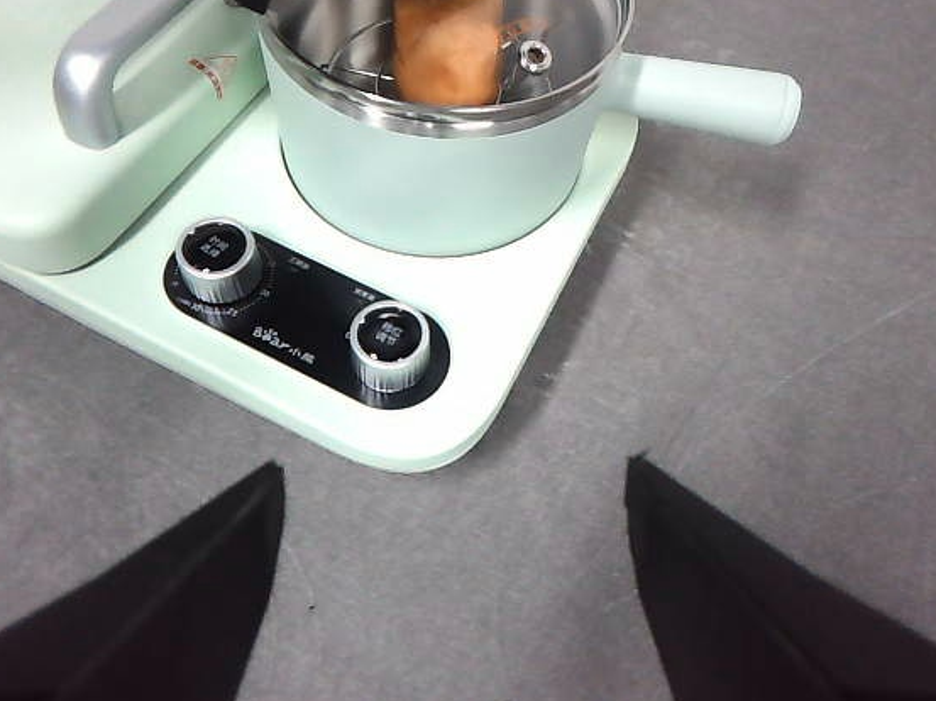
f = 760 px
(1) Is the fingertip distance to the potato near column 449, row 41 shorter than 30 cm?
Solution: yes
